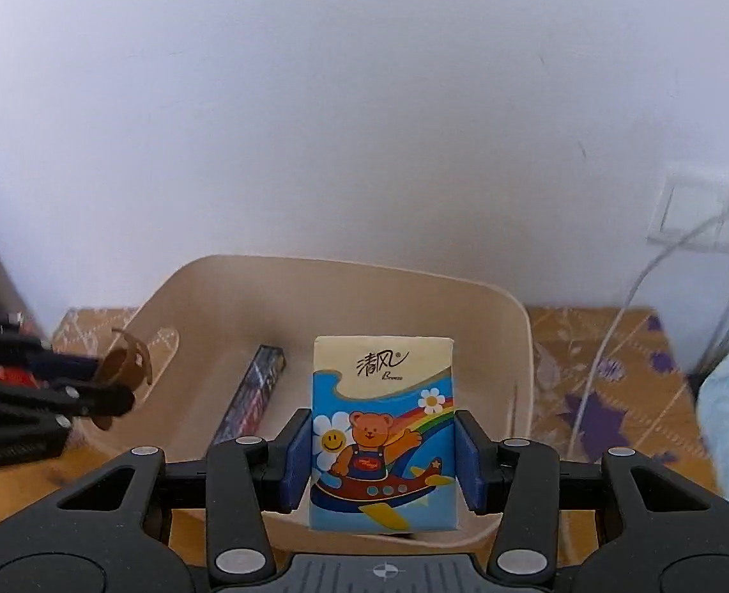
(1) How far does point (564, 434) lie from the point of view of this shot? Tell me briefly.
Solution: I'd estimate 369mm.
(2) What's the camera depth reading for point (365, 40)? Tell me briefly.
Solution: Point (365, 40) sits about 328mm away.
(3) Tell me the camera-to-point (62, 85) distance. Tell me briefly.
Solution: I'd say 353mm.
